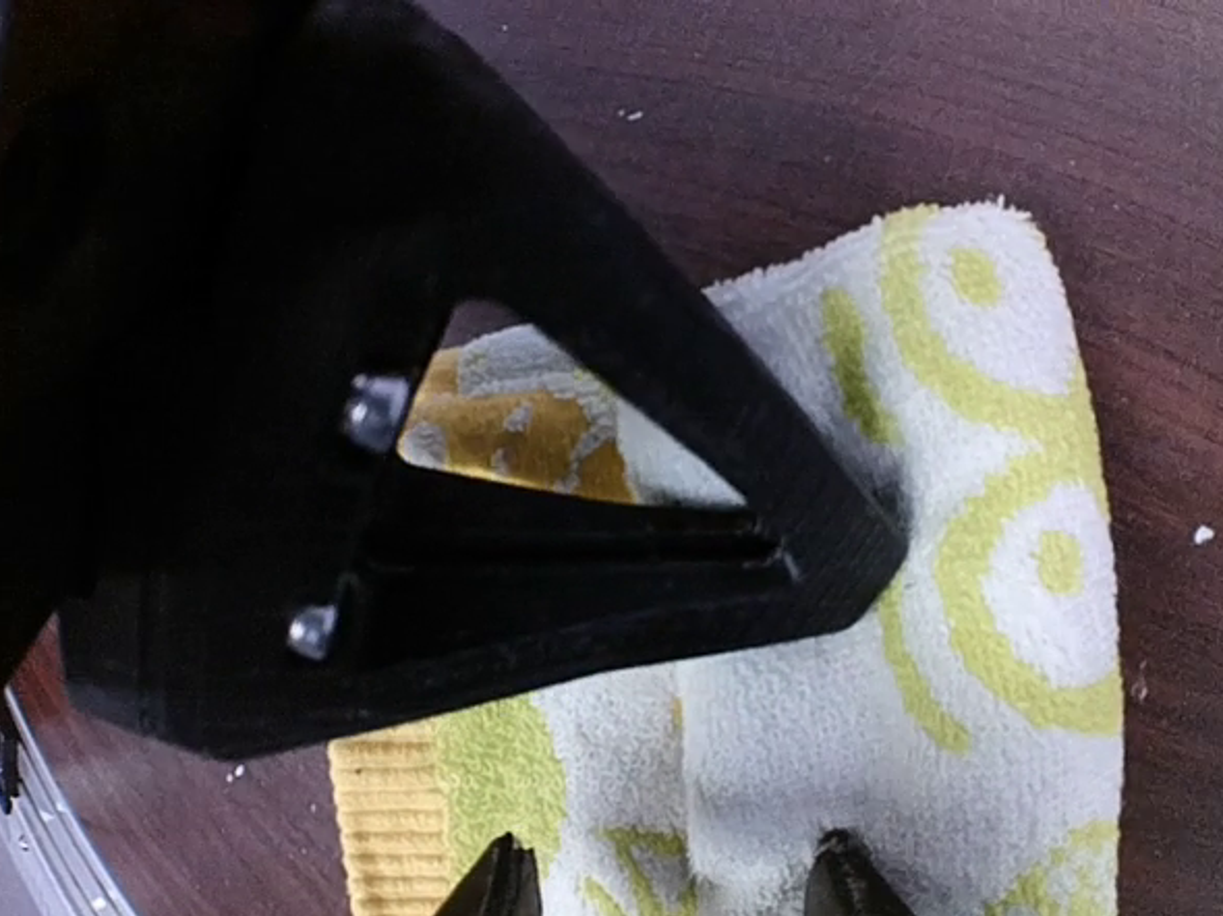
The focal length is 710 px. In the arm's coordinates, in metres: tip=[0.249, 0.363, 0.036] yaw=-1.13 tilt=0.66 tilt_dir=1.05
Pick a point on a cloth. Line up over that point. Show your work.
Cloth: at (950, 730)
Where the gripper would land: (682, 859)
Gap right in the picture: about 0.039 m
Gap up in the picture: about 0.024 m
Picture right, in the arm's axes = (cos(yaw), sin(yaw)) = (cos(-1.13), sin(-1.13)) = (0.427, -0.904)
Picture up, in the arm's axes = (-sin(yaw), cos(yaw)) = (0.904, 0.427)
Move = gap right * picture right + gap up * picture up = 0.039 * (0.427, -0.904) + 0.024 * (0.904, 0.427) = (0.038, -0.025) m
New position = tip + move = (0.249, 0.363) + (0.038, -0.025) = (0.287, 0.338) m
Length of the move = sqrt(0.038^2 + (-0.025)^2) = 0.045 m
Lined up before the move (within 0.02 m)? 0.045 >= 0.02, so no
